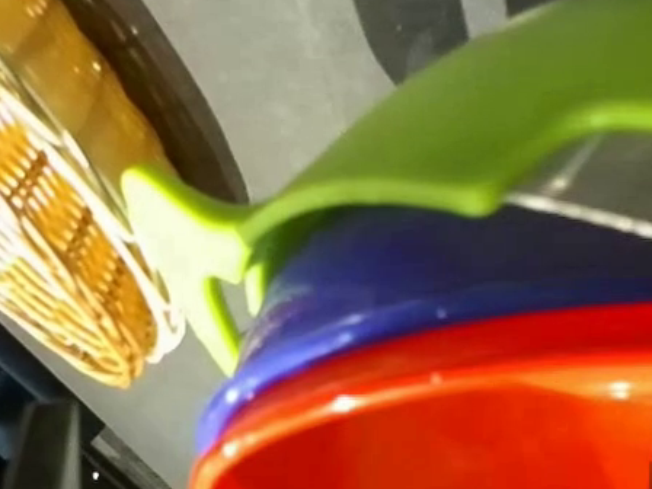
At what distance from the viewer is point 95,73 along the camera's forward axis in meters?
0.340

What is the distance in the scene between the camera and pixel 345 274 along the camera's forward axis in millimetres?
144

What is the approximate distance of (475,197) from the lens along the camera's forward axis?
4.68 inches

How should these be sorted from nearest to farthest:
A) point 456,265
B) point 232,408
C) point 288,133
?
point 456,265, point 232,408, point 288,133

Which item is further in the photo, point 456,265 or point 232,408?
point 232,408

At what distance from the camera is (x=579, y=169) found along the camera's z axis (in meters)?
0.116

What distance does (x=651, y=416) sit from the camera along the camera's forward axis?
9.49 inches

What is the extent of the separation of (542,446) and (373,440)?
0.136ft

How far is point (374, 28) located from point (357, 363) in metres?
0.142

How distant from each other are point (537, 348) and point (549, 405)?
129 millimetres

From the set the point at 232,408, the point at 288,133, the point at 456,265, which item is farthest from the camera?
the point at 288,133

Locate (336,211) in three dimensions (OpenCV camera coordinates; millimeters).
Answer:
(1, -5, 155)

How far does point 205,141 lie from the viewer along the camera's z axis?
351 millimetres

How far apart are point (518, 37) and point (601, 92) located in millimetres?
29

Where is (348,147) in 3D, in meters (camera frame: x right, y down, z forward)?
(0.003, -0.013, 0.148)

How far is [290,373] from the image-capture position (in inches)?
5.66

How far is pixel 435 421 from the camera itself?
0.238 metres

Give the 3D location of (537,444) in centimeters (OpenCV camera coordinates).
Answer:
(4.6, 4.5, 24.4)

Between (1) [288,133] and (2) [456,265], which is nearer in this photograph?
(2) [456,265]

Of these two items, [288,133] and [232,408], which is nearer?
[232,408]

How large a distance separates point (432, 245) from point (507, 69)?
2.4 cm

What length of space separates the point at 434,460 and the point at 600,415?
0.038 m

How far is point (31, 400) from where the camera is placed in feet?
10.926
